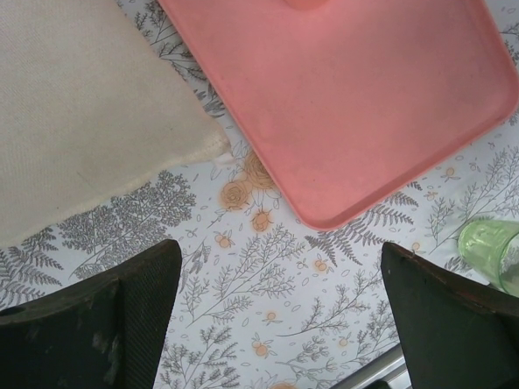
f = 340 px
(1) The gripper must shift which way to line up with the tray at 351,100, left or right?
Solution: right
(2) How far does the hand have to reach forward to get level with the tray at 351,100? [cm] Number only.
Solution: 22.5
